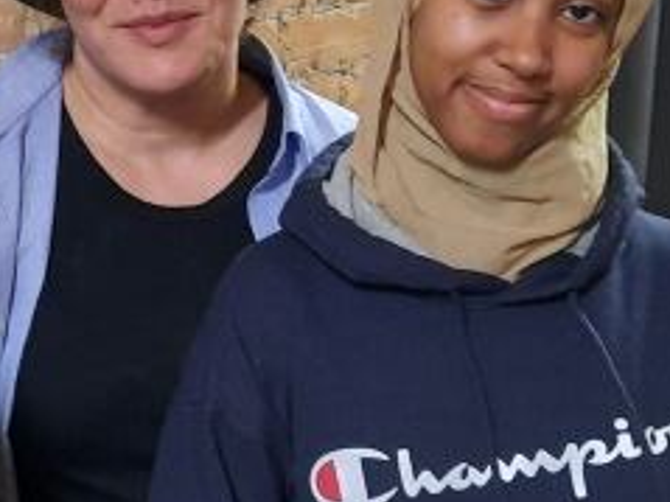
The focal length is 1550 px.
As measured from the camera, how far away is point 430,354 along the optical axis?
116cm

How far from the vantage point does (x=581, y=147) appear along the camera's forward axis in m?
1.24

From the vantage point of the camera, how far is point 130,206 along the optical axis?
1378mm

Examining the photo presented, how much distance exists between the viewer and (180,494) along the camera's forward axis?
1.14 metres

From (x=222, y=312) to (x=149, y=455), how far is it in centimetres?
22

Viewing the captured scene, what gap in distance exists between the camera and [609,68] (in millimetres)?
1238

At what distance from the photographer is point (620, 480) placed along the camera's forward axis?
117 cm

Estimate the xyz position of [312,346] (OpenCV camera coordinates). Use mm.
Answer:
(-18, 70, 1150)

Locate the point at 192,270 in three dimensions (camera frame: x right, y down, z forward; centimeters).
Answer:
(-13, 2, 137)

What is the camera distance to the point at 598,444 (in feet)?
3.85

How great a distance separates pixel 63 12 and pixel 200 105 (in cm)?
16

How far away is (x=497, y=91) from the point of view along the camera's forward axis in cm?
118

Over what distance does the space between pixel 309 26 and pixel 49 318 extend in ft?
2.66

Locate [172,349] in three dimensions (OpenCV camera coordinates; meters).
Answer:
(-0.14, 0.08, 1.34)

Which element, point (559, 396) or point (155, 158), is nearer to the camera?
point (559, 396)

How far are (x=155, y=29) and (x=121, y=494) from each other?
0.40 metres

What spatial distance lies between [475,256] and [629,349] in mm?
134

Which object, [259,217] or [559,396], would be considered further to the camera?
[259,217]

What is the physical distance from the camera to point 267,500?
114cm

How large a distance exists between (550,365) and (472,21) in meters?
0.26
